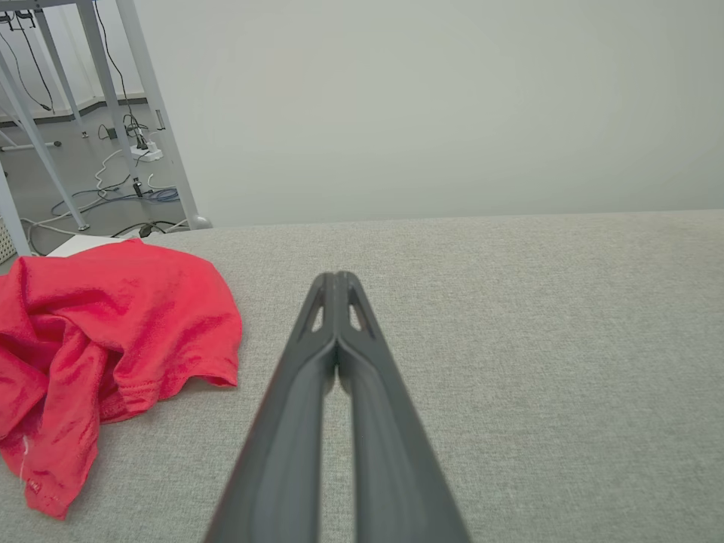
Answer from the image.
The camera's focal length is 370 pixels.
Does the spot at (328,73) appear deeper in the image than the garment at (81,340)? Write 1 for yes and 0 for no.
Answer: 1
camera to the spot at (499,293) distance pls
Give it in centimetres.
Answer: 33.9 cm
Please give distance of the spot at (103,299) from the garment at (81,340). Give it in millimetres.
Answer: 32 mm
